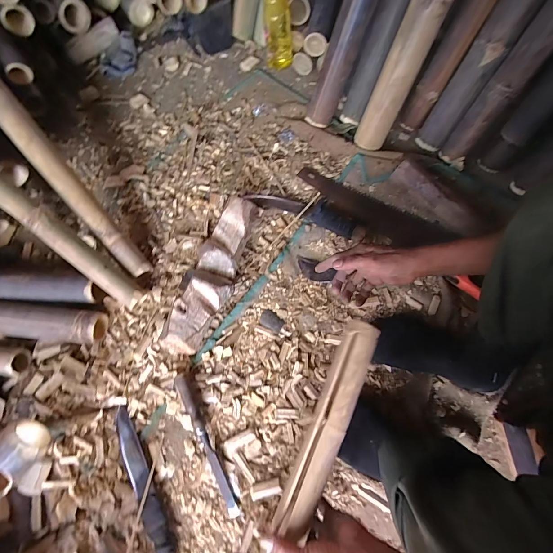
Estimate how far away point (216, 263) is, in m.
0.61
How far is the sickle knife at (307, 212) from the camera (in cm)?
71.5
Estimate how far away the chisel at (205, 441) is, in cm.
54.2
